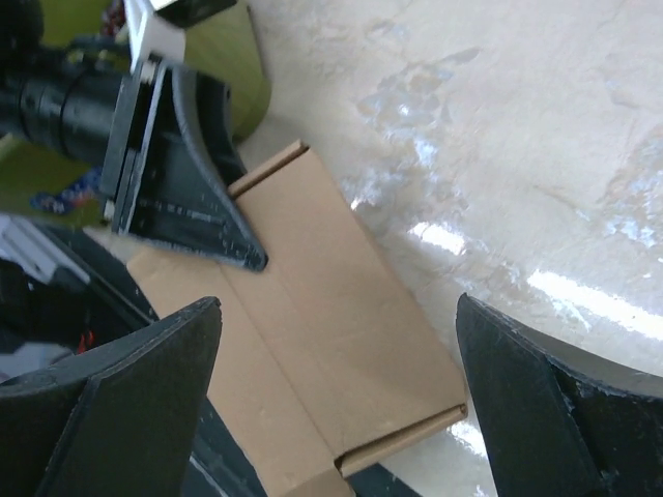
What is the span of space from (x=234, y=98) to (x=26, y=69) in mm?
193

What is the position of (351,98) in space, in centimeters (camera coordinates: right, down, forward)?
(1.2, -15.2, 39.5)

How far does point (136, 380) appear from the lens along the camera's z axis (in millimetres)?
88

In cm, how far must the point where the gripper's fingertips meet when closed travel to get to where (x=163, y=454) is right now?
7.2

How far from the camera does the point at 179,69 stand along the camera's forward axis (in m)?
0.208

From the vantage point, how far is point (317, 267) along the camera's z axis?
243mm

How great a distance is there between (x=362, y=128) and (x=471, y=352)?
292mm

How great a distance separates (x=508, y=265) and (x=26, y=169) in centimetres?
43.8

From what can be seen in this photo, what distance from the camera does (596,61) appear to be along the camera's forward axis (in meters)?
0.297

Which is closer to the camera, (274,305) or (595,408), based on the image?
(595,408)

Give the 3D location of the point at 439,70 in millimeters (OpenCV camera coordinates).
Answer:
(88, -162, 357)

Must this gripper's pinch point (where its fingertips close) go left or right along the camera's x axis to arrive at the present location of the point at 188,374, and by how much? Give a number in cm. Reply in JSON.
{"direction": "left", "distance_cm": 4.2}

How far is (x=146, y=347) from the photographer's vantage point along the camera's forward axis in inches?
3.70

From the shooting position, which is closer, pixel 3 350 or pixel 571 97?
pixel 571 97

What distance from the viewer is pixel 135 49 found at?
8.50 inches

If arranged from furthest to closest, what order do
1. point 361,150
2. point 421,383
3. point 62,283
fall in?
point 62,283
point 361,150
point 421,383

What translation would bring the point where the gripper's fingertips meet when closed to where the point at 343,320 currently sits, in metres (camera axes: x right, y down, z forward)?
(0.004, 0.021, 0.093)

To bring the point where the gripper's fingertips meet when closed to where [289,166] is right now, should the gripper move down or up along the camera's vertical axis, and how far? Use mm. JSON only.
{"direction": "up", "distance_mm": 70}

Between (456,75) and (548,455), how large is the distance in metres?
0.335

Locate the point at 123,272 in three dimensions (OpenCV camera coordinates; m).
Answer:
(-0.266, 0.022, 0.499)

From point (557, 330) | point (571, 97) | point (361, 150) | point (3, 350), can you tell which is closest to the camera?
point (557, 330)

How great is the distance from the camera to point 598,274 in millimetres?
266

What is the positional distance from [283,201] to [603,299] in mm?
214

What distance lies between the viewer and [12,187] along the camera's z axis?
398 millimetres

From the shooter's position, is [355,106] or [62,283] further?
[62,283]

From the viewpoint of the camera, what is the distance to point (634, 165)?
10.64 inches

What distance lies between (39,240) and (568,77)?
0.702m
